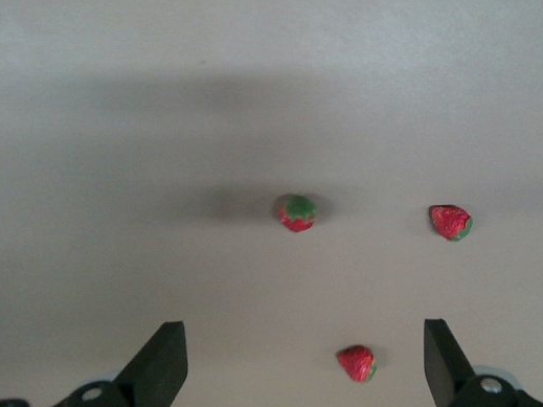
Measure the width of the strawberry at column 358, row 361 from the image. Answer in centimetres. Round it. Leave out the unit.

3

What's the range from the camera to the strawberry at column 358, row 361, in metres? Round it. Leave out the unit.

0.40

